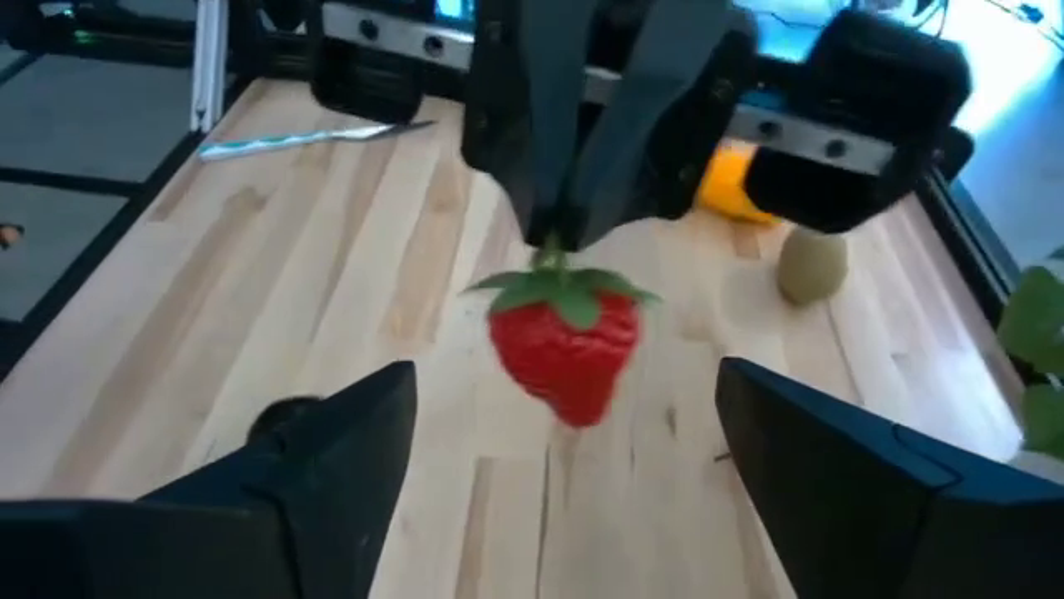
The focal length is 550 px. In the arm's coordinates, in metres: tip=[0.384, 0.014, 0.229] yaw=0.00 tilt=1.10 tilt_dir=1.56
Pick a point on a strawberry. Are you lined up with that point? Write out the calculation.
Strawberry: pixel (566, 346)
Where the gripper would land, going straight down: (580, 395)
Gap right in the picture ≈ -0.003 m
Gap up in the picture ≈ 0.008 m
Picture right, in the arm's axes = (cos(yaw), sin(yaw)) = (cos(0.00), sin(0.00)) = (1.000, 0.000)
Picture up, in the arm's axes = (-sin(yaw), cos(yaw)) = (0.000, 1.000)
Move = gap right × picture right + gap up × picture up = -0.003 × (1.000, 0.000) + 0.008 × (0.000, 1.000) = (-0.003, 0.008) m
New position = tip + move = (0.384, 0.014) + (-0.003, 0.008) = (0.381, 0.022) m
Length of the move = √((-0.003)² + 0.008²) = 0.009 m
Lined up (within 0.02 m)? 0.009 < 0.02, so yes
